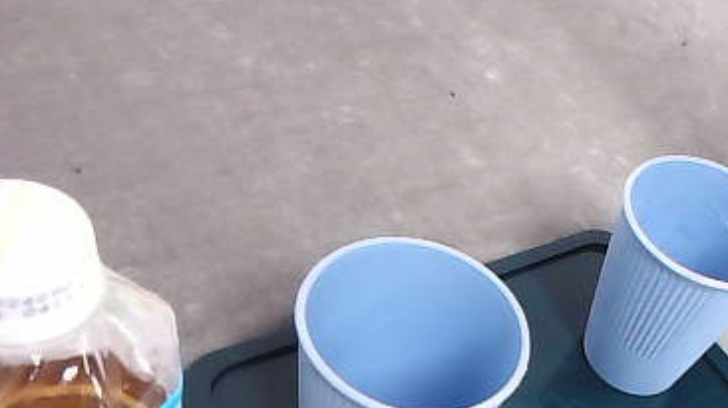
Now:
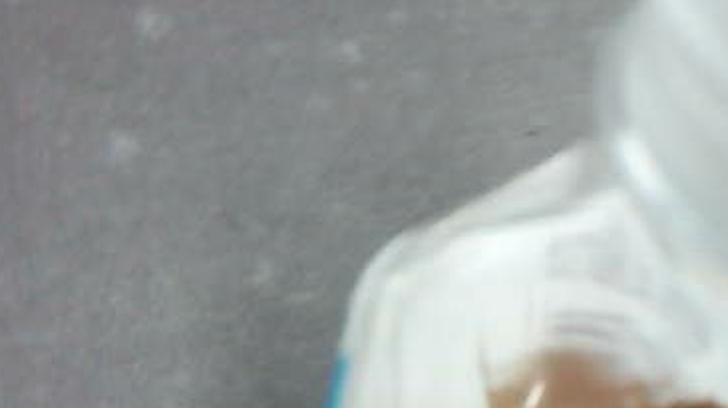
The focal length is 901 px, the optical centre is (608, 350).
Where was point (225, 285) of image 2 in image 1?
out of view
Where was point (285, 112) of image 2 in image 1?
out of view
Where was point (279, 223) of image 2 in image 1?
out of view
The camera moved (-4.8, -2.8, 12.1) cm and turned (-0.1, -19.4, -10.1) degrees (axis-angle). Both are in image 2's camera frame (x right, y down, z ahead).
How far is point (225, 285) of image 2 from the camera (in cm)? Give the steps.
In image 1: out of view, so can't triangulate
Estimated depth ~ 32.3 cm
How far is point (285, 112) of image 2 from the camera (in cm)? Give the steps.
In image 1: out of view, so can't triangulate
Estimated depth ~ 37.3 cm
